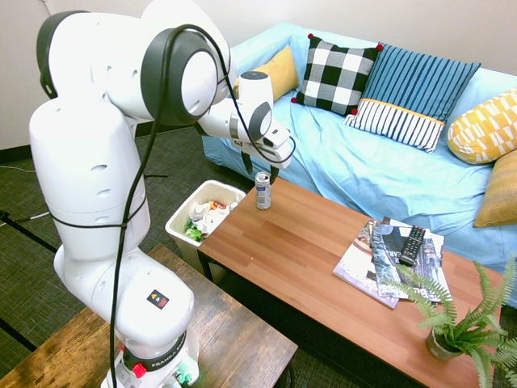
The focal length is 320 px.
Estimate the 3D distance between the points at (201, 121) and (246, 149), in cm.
23.0
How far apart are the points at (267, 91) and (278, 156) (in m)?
0.177
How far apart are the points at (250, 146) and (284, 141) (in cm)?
12.4
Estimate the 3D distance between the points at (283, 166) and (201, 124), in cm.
25.5
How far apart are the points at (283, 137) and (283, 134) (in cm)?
0.8
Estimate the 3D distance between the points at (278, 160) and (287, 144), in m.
0.051
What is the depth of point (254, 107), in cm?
73.2
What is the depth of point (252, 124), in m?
0.723
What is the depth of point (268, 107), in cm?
76.2
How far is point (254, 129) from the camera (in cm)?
73.1
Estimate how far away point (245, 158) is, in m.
0.997
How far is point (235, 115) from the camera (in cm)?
72.8
